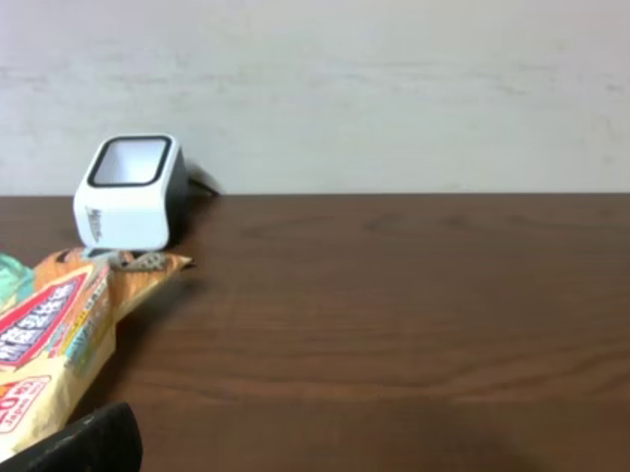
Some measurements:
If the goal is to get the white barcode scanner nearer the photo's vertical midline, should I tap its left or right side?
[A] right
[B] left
B
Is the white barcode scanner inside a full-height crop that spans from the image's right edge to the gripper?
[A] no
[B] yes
A
